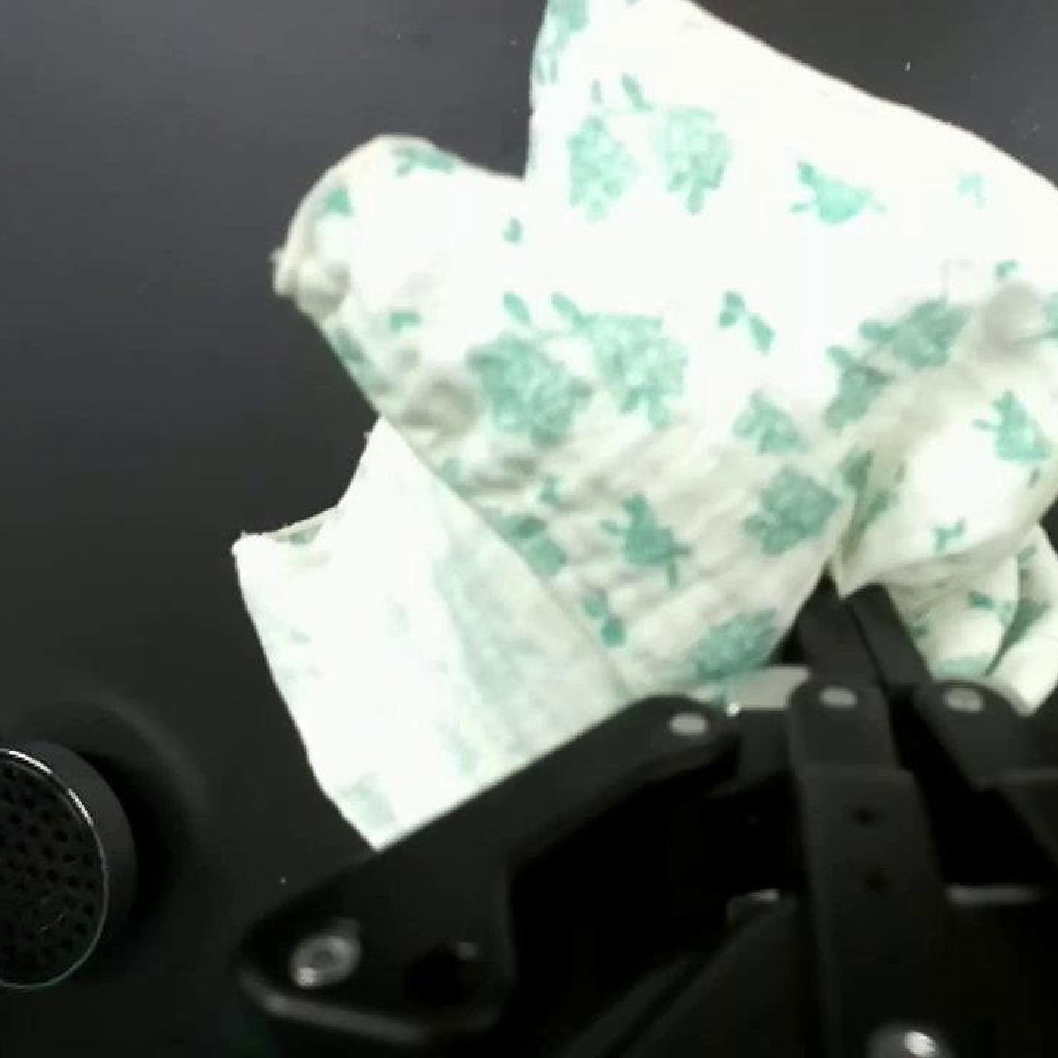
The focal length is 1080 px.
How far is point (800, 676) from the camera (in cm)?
14.5
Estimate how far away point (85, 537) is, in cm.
41.0
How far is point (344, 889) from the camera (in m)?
0.093
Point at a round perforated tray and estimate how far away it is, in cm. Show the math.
Pixel: (9, 867)
Endpoints: (14, 748), (30, 988)
Span in the image = √((30 - 14)² + (988 - 748)²) = 241 px
Physical span ≈ 9.0 cm
Depth = focal length · physical span / span in the image = 1080 · 9.0 / 241 = 40.3 cm
